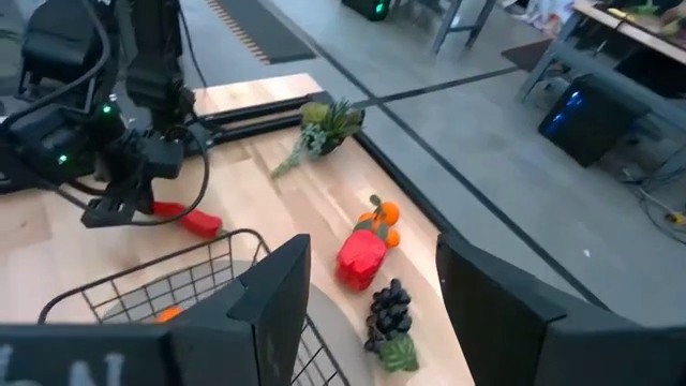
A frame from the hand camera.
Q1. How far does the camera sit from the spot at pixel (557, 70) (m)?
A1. 3.10 meters.

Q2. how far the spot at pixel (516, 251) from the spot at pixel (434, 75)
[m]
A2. 1.83 meters.

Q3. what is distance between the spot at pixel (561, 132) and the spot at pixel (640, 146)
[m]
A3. 0.76 meters.

